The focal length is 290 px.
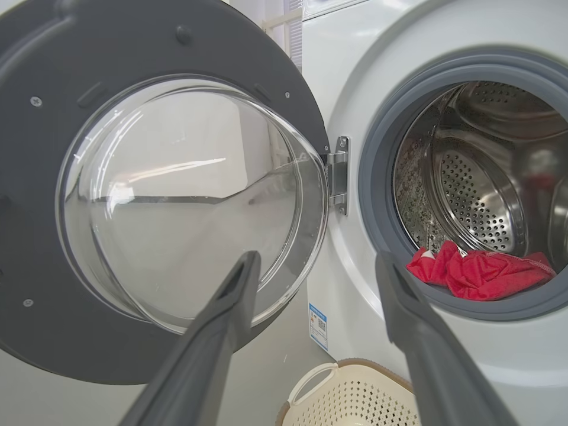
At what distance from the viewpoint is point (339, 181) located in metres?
0.521

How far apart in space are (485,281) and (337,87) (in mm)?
370

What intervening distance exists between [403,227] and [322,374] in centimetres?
31.3

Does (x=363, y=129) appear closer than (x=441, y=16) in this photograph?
No

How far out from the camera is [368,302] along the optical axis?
522 mm

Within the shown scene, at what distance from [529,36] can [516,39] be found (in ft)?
0.040

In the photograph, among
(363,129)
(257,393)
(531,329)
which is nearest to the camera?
(531,329)

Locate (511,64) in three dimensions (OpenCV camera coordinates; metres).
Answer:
(0.232, -0.153, 0.284)

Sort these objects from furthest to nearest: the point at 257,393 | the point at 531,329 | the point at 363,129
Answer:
the point at 257,393 > the point at 363,129 > the point at 531,329

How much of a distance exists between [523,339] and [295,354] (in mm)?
541

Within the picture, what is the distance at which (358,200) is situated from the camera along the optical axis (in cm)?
51.3

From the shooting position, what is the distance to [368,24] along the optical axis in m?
0.403

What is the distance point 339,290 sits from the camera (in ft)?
1.921

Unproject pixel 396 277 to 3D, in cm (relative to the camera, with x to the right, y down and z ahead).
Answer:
(3.4, 1.9, 8.5)

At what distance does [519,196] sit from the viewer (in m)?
0.597

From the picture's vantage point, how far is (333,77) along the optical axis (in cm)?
47.3

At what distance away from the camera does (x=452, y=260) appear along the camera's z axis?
437 millimetres

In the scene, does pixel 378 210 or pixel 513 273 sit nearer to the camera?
pixel 513 273

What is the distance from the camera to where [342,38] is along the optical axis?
44.2 cm

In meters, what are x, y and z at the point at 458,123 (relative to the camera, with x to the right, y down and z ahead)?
(0.416, -0.215, 0.677)

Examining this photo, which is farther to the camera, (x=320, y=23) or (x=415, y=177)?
(x=415, y=177)

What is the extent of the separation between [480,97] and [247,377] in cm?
84.2

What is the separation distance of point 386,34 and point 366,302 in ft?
1.401
